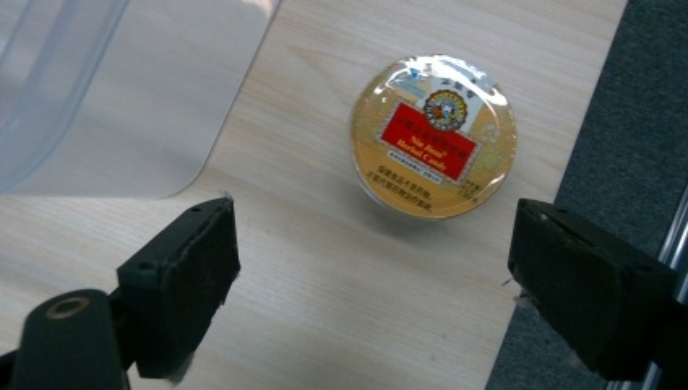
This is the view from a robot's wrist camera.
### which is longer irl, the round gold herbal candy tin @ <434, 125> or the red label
round gold herbal candy tin

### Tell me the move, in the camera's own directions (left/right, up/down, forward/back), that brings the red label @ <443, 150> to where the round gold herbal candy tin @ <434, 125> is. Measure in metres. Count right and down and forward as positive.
-0.004, -0.010, +0.001

